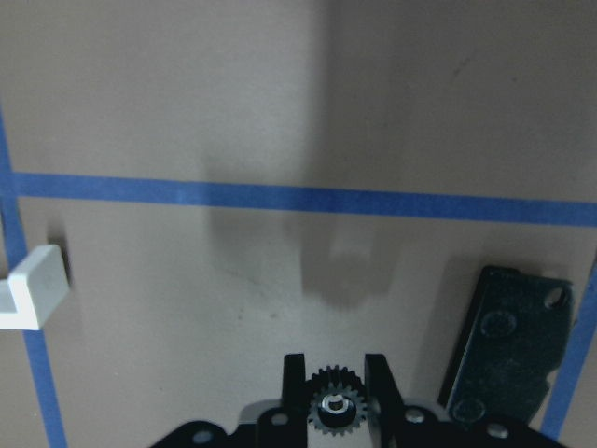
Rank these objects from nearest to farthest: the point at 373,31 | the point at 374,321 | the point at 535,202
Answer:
1. the point at 373,31
2. the point at 535,202
3. the point at 374,321

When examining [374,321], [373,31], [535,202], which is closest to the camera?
[373,31]

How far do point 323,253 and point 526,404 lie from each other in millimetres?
115

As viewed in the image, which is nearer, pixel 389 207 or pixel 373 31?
pixel 373 31

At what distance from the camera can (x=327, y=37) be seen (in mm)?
151

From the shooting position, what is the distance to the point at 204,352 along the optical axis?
203 millimetres

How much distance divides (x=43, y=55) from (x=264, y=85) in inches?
3.12

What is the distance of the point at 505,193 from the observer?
17.1cm

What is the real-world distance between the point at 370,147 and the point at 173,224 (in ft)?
0.278

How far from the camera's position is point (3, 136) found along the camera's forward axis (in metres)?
0.166

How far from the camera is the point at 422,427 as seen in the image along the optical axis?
0.108 m

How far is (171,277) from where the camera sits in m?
0.188

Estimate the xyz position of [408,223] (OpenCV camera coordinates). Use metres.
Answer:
(0.041, 0.000, 0.177)

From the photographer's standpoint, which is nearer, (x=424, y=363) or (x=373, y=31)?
(x=373, y=31)

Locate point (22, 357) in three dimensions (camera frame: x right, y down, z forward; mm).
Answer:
(-134, 63, 206)

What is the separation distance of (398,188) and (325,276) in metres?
0.049

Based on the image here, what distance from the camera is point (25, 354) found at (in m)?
0.205

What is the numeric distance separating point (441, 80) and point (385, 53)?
22mm

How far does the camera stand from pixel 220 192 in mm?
173

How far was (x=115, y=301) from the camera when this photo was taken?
0.193 m

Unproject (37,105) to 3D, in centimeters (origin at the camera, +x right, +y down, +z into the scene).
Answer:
(-10.0, -4.4, 16.1)

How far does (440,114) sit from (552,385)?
143 mm
